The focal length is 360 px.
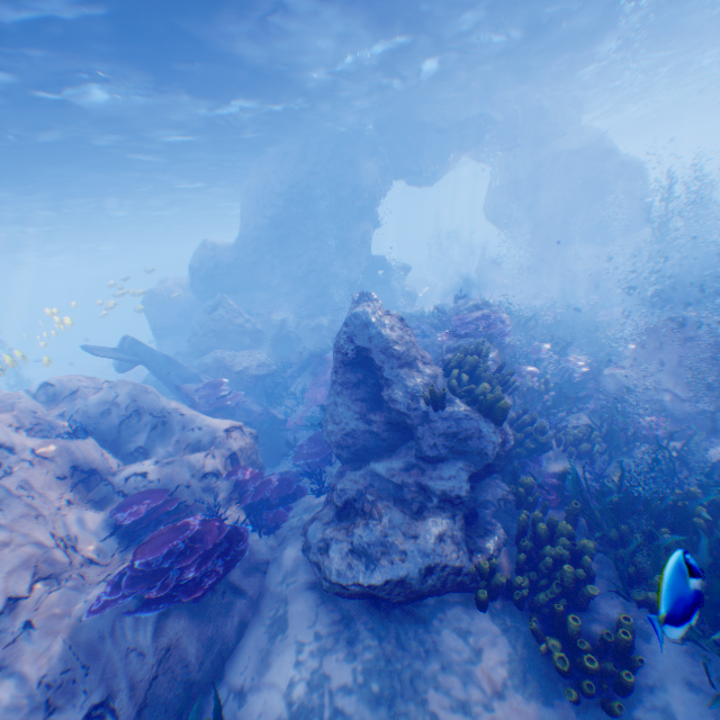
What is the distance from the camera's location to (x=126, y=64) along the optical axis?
1121cm

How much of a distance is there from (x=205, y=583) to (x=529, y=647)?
15.1 feet

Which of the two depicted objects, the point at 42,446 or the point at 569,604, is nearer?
the point at 569,604

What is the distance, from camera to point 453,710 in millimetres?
4176

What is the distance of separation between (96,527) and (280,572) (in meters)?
3.52

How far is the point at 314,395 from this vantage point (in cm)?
1574

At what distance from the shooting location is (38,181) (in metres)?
18.9

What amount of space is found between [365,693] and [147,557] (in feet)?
11.3

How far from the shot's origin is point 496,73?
18.0 meters

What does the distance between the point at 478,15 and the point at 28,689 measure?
20.0 metres

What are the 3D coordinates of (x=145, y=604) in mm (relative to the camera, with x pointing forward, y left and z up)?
(5270, 3137, -3582)

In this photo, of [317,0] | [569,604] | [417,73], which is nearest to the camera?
[569,604]

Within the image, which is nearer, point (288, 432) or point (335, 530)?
point (335, 530)

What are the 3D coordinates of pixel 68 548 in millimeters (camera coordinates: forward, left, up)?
(6008, 4872, -3145)

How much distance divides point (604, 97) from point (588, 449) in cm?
3081

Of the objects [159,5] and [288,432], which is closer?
[159,5]

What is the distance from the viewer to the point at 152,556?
5219mm

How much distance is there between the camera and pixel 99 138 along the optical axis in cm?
1567

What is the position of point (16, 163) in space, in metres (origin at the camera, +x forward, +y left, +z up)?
(16.28, 15.54, 8.88)

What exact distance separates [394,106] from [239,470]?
20.1 meters

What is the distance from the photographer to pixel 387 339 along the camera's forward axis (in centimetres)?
787

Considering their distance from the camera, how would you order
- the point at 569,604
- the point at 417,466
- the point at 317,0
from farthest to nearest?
1. the point at 317,0
2. the point at 417,466
3. the point at 569,604

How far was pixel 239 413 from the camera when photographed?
13586 millimetres
